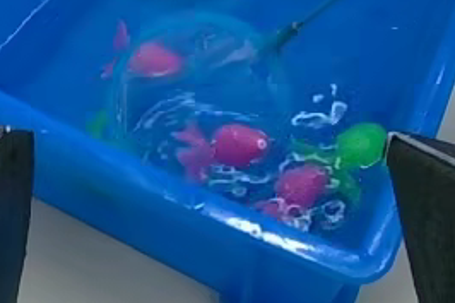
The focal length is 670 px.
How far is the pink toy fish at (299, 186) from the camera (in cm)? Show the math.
Physical size ≈ 1.9 cm
Edge pixels: (276, 186), (325, 186)
Size in pixels = 325 − 276 = 49 px
Depth = focal length × physical size / size in pixels = 670 × 1.9 / 49 = 26.0 cm
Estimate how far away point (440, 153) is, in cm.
8.5
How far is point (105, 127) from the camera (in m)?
0.285
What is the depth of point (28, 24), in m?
0.297
